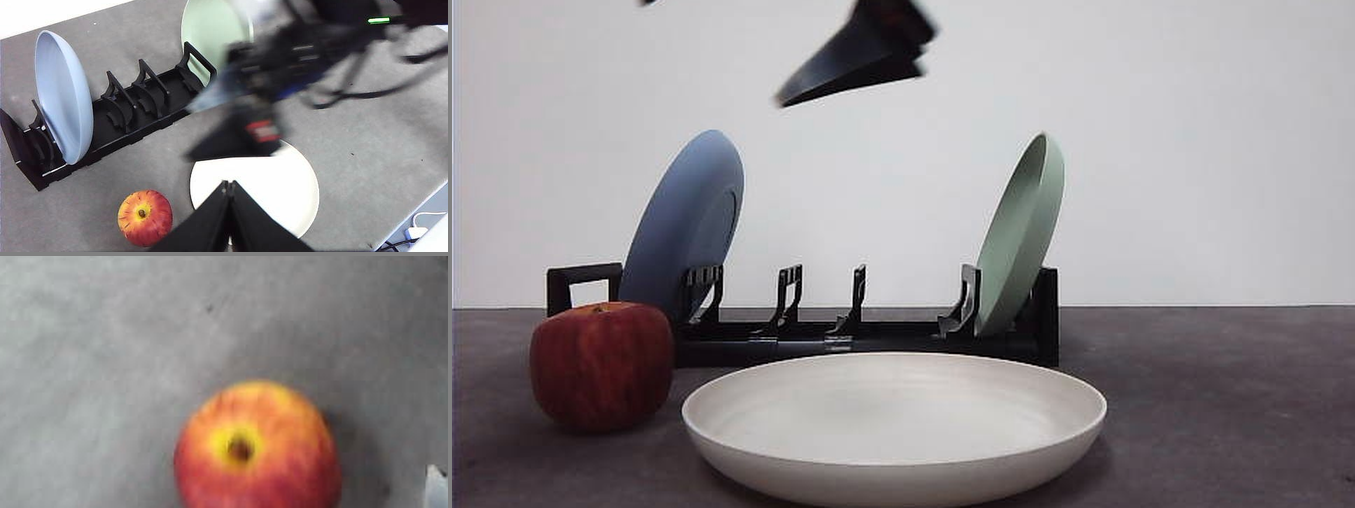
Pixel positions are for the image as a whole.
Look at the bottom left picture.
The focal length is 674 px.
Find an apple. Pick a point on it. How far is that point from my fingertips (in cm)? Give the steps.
Where the fingertips would meet: pixel (209, 485), depth ≈ 13.4 cm
Apple: pixel (258, 463), depth ≈ 26.9 cm
Forward = object depth − fingertip depth = 26.9 − 13.4 = 13.5 cm
Right of the fingertips ≈ 2.0 cm
Down from the fingertips ≈ 1.8 cm
Total distance = √(forward² + right² + down²) = √(13.5² + 2.0² + 1.8²) = 13.8 cm
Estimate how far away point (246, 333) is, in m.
0.371
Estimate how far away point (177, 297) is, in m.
0.397
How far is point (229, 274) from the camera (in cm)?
39.3
